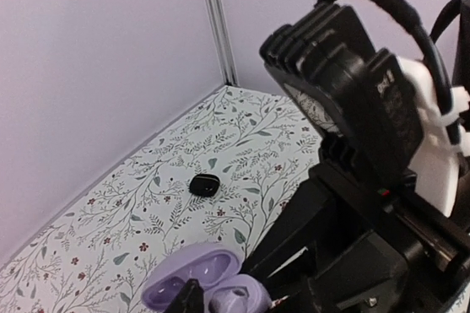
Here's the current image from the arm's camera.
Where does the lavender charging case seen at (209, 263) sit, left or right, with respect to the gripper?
Left
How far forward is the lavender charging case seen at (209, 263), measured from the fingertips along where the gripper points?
Around 1.6 cm
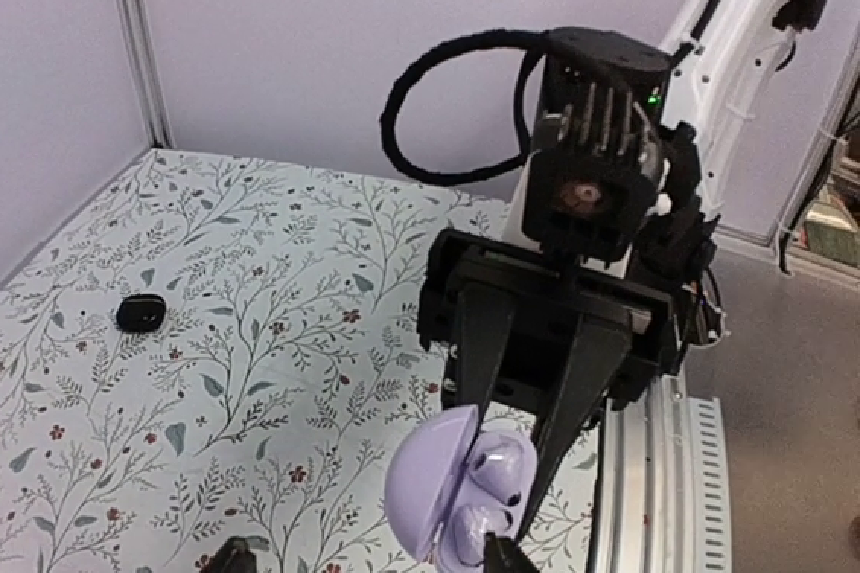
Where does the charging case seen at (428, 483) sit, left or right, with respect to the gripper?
Right
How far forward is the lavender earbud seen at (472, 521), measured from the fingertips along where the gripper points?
Around 2.9 cm
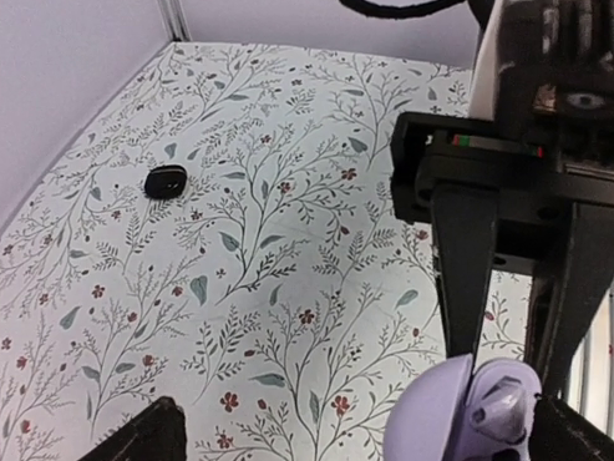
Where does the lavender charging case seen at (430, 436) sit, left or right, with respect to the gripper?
Right
